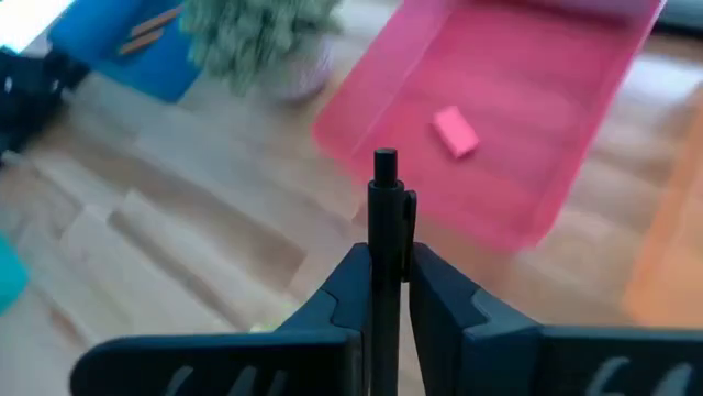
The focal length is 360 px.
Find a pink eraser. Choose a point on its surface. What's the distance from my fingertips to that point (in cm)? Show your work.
Where the fingertips would meet: pixel (391, 260), depth ~ 10.9 cm
Pink eraser: pixel (457, 133), depth ~ 32.0 cm
Forward = object depth - fingertip depth = 32.0 - 10.9 = 21.1 cm
Right of the fingertips ~ 7.9 cm
Down from the fingertips ~ -7.7 cm
Straight-line distance = sqrt(forward**2 + right**2 + down**2) = sqrt(21.1**2 + 7.9**2 + (-7.7)**2) = 23.8 cm
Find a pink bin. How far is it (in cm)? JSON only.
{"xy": [523, 61], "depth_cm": 34.4}
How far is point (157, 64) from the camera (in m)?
0.478
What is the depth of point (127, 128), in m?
0.447
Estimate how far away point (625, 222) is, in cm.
26.6
